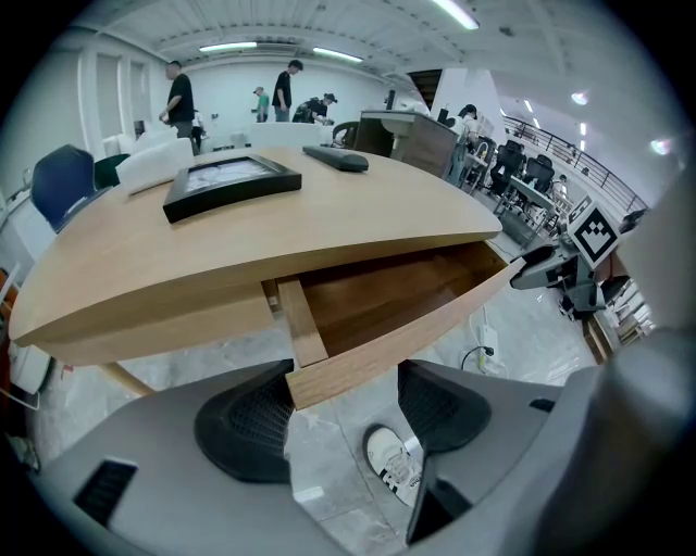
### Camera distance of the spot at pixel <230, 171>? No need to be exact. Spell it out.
thirteen centimetres

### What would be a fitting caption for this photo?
A gripper reaches toward an open, empty-looking drawer in a wooden desk.

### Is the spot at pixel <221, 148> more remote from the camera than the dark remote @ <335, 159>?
yes

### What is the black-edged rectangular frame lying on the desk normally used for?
Displaying a picture or photo

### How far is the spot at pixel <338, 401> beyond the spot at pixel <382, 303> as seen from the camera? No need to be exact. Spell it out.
twenty-four centimetres

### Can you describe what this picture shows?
A wide fisheye view shows a gripper in front of a light wooden desk with an open drawer and a black picture frame on top, while several people stand or work in the bright room behind it.

